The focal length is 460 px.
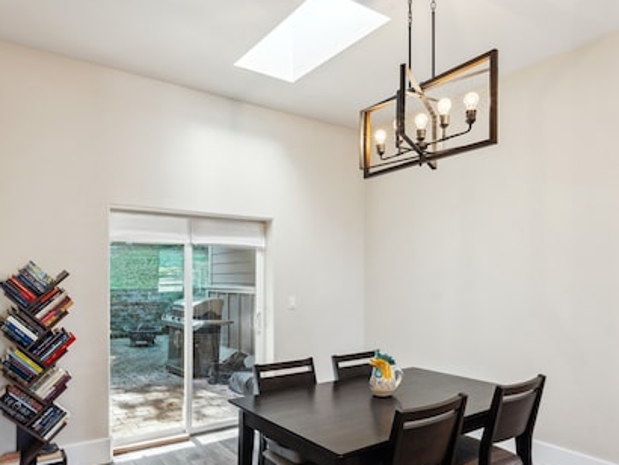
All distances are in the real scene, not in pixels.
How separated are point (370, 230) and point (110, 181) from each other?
276 centimetres

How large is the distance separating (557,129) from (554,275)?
3.58ft

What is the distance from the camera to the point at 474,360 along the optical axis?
390 centimetres

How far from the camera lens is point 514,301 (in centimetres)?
369

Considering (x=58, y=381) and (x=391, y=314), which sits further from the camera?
(x=391, y=314)

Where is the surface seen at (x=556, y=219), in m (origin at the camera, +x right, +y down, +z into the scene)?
(1.83, -0.08, 3.50)

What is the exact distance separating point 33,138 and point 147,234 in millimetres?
1084

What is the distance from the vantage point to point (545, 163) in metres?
3.61

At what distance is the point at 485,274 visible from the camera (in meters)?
3.91

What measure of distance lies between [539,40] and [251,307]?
3.23 meters

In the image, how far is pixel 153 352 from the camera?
13.0 ft

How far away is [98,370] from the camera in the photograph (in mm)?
3393

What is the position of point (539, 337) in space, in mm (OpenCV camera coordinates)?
(1762, 819, 3502)

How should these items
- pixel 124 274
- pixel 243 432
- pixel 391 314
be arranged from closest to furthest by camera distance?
pixel 243 432 → pixel 124 274 → pixel 391 314

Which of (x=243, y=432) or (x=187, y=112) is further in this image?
(x=187, y=112)

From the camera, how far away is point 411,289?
4.57m

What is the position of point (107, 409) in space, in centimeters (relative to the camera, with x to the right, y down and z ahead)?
(-158, 139, 340)

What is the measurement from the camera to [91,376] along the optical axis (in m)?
3.36

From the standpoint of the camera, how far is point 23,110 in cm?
333

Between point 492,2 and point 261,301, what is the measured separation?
3.05m

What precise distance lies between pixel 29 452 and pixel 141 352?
115 cm

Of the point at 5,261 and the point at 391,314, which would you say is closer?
the point at 5,261

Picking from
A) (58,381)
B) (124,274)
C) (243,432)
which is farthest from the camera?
(124,274)
